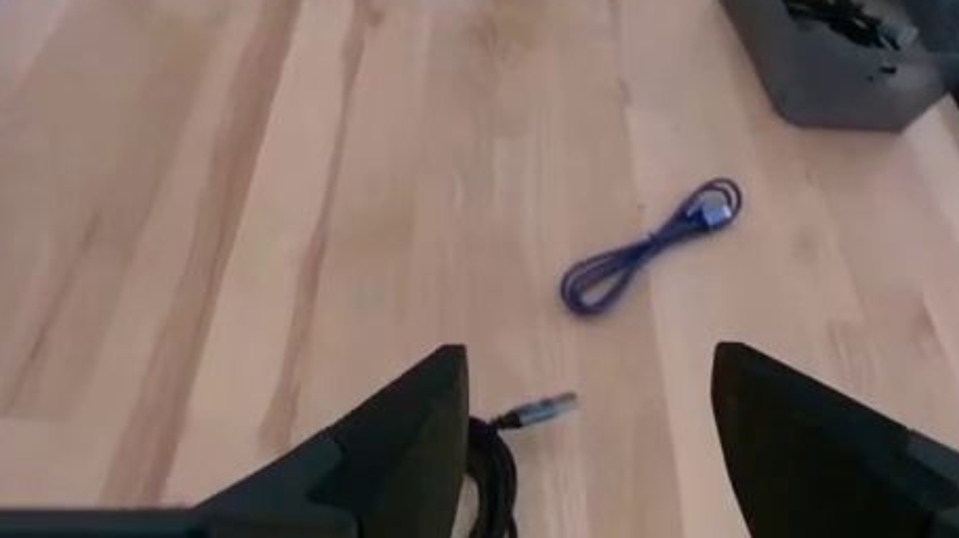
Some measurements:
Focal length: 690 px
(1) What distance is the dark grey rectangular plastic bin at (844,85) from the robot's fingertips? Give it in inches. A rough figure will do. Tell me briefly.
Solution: I estimate 17 inches.
